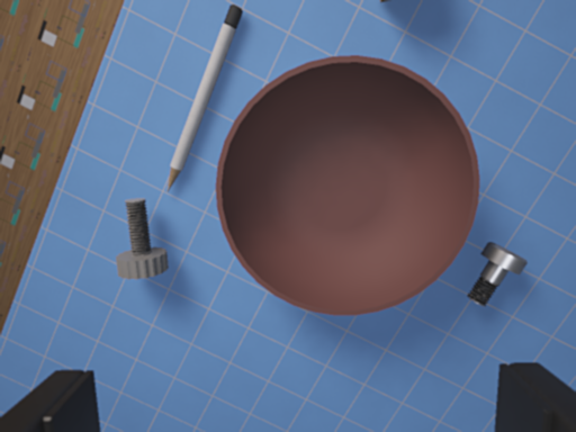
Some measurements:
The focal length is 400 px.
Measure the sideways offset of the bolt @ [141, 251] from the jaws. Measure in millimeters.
Estimate: 89 millimeters left.
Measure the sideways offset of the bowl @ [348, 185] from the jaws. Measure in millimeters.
Estimate: 32 millimeters right.
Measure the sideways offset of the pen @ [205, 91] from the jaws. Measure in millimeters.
Estimate: 49 millimeters left.
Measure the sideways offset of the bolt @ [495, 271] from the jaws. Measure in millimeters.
Estimate: 114 millimeters right.
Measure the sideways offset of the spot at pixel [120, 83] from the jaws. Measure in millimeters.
Estimate: 100 millimeters left.
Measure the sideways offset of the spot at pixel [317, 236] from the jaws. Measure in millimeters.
Estimate: 15 millimeters right.
